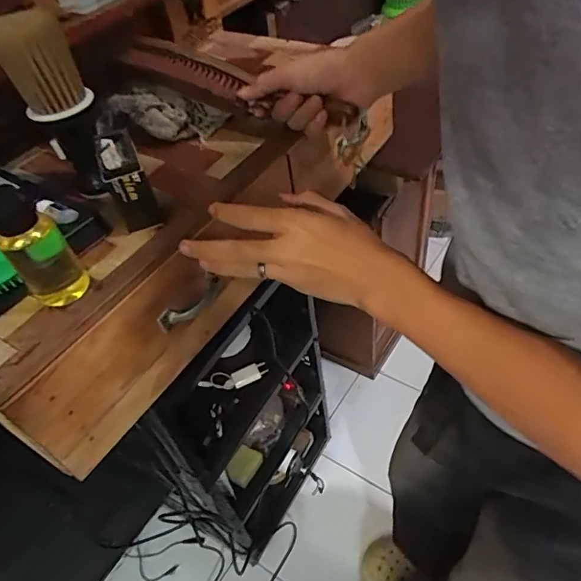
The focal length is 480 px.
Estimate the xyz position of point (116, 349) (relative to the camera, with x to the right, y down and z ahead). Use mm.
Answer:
(-136, 47, 384)

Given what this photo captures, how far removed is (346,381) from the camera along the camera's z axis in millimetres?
1358

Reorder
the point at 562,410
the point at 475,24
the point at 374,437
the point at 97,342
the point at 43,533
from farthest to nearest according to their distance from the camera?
the point at 374,437
the point at 43,533
the point at 97,342
the point at 562,410
the point at 475,24

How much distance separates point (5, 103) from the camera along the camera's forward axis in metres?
0.524

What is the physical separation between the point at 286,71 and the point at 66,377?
329mm

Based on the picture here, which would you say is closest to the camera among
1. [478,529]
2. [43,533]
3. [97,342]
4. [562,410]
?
[562,410]

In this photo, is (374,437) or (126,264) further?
(374,437)

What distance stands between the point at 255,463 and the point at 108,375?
63.2cm

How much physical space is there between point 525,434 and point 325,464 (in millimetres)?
950

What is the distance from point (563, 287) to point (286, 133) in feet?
1.083

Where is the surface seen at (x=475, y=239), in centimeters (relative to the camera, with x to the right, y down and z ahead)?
(12.1, -3.3, 30.9)

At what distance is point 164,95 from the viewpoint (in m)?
0.517

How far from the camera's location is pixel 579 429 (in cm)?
24.3

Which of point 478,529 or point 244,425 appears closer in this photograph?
point 478,529

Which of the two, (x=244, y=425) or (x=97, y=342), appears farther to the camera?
(x=244, y=425)

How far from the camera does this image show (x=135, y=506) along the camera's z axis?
96.0 cm

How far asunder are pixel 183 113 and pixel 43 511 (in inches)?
24.50

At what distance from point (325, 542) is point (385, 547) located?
13.8cm

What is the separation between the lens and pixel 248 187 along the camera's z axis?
1.495 ft

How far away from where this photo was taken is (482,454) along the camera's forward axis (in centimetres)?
44.0

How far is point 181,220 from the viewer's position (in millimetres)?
424

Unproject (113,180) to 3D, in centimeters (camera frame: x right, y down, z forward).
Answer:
(-13.9, -8.6, 39.2)

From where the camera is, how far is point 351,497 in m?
1.119
